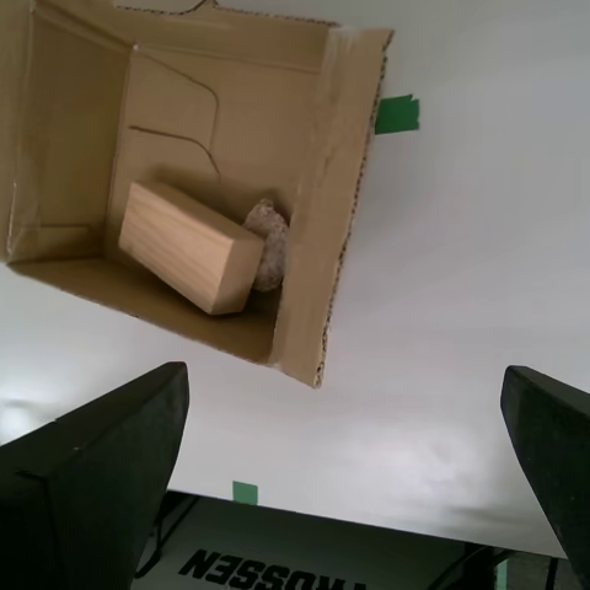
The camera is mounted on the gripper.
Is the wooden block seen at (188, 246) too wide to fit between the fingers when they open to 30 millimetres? yep
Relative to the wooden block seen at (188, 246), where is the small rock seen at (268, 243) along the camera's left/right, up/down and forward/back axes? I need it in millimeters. right by 58 millimetres, up by 3 millimetres, forward by 14 millimetres
